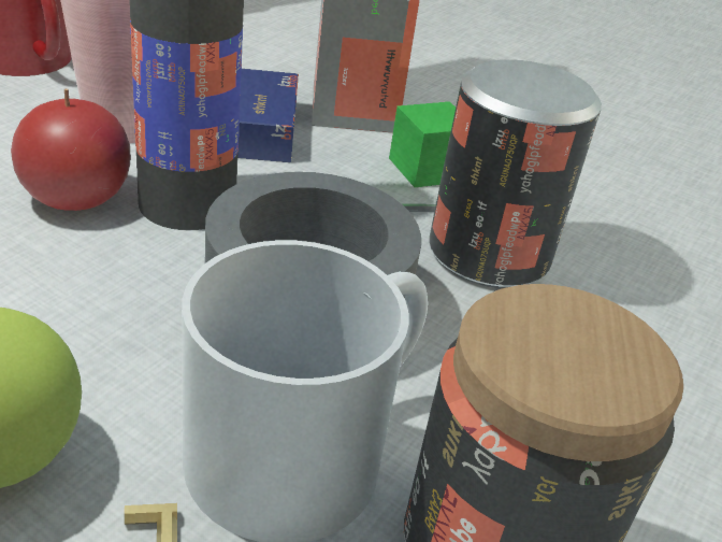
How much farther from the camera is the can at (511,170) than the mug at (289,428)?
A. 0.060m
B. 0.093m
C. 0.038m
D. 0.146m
D.
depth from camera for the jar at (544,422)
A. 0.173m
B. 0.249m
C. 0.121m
B.
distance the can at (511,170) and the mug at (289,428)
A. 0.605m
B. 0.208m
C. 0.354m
B.
